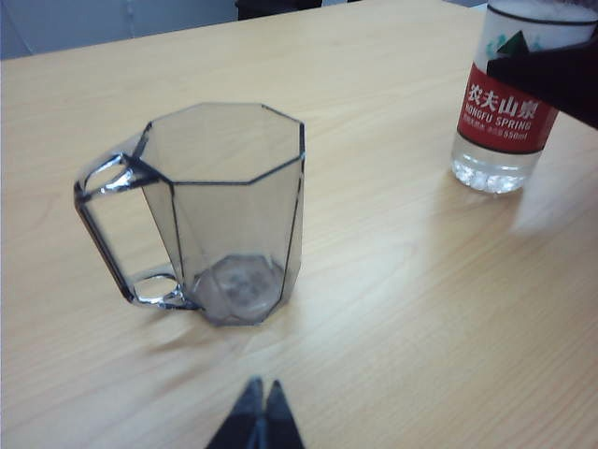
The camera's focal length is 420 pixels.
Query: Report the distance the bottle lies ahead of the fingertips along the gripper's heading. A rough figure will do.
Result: 24 cm or so.
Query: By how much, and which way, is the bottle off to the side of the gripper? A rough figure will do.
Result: About 15 cm right.
